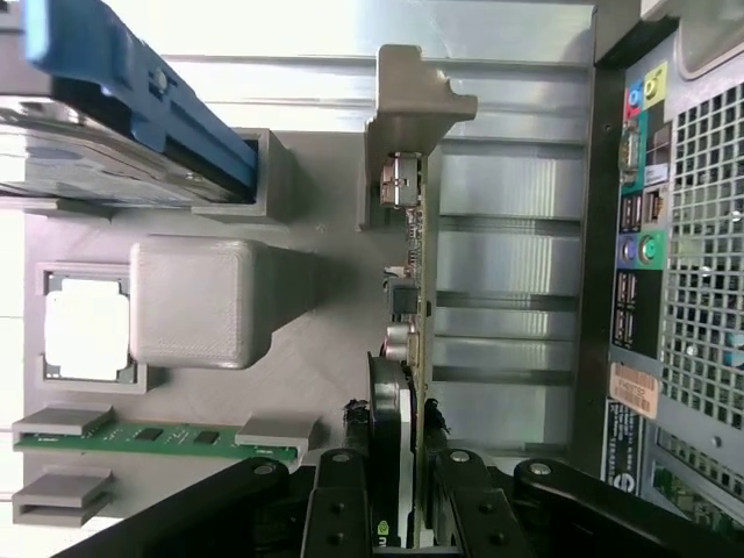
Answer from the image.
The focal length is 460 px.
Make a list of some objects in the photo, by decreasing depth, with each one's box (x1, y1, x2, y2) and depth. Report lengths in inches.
1. green RAM stick: [14, 421, 298, 462]; 8.9 in
2. gray plastic box: [130, 236, 315, 370]; 3.8 in

